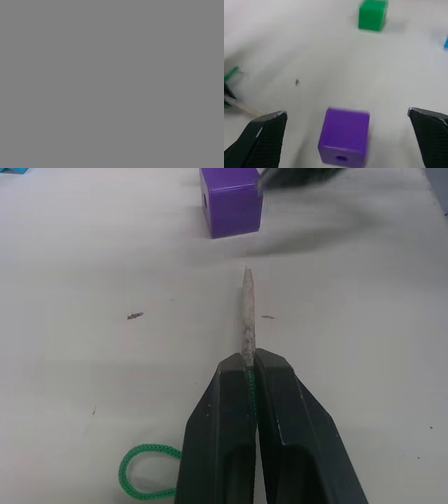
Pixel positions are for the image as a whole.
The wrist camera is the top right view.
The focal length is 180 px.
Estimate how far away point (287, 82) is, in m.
0.174
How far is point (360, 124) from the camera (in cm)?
10.8
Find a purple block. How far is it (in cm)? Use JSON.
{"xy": [343, 137], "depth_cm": 10.4}
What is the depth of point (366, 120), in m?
0.109
